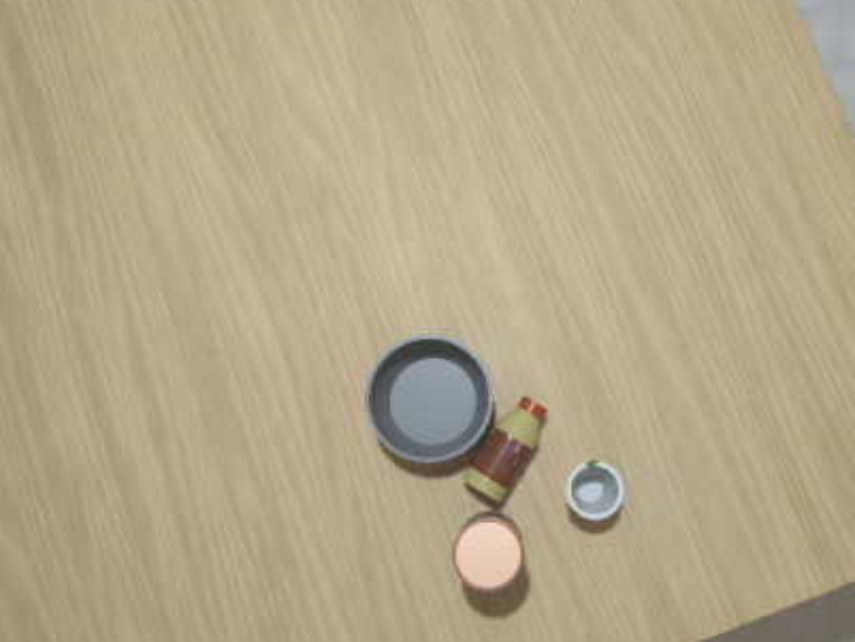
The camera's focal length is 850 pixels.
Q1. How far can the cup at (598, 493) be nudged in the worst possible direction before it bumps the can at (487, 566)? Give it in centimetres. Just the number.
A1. 6

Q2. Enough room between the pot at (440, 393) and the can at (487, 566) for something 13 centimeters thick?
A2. no

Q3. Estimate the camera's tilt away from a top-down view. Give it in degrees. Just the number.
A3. 11

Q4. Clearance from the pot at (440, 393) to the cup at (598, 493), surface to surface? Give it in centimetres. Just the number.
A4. 10

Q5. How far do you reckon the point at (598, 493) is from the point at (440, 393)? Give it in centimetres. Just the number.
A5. 20

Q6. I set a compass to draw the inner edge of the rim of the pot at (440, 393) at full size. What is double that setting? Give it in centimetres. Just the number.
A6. 12

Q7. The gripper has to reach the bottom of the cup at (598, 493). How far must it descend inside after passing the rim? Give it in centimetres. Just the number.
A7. 5

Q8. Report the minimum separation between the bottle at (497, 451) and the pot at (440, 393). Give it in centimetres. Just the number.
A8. 1

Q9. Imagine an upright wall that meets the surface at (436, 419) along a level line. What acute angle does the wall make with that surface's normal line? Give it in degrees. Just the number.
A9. 0

